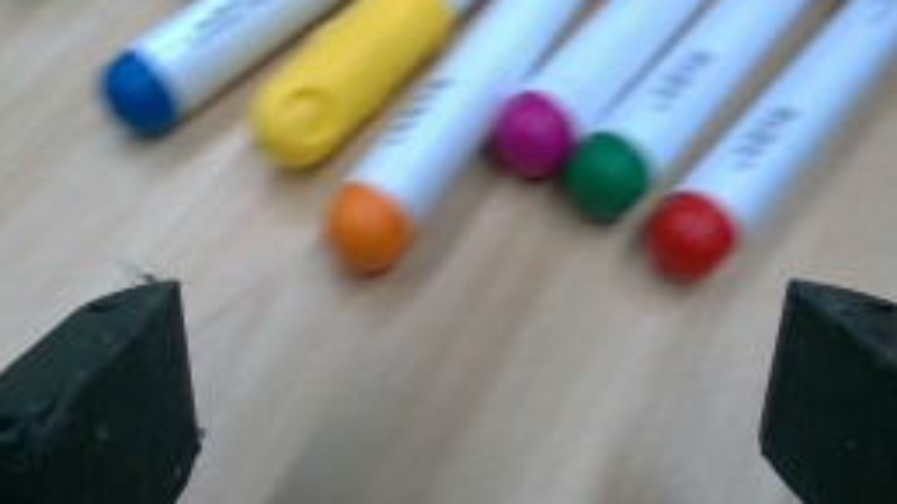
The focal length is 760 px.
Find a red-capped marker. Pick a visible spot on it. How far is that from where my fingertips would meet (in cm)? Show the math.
Where the fingertips would meet: pixel (495, 358), depth ≈ 11.2 cm
Red-capped marker: pixel (738, 182), depth ≈ 12.7 cm
Ahead = object depth - fingertip depth = 12.7 - 11.2 = 1.5 cm
Right of the fingertips ≈ 4.3 cm
Down from the fingertips ≈ -2.9 cm
Distance = √(ahead² + right² + down²) = √(1.5² + 4.3² + (-2.9)²) = 5.4 cm
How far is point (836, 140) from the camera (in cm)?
15.0
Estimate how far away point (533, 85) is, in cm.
13.7
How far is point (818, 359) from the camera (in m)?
0.09
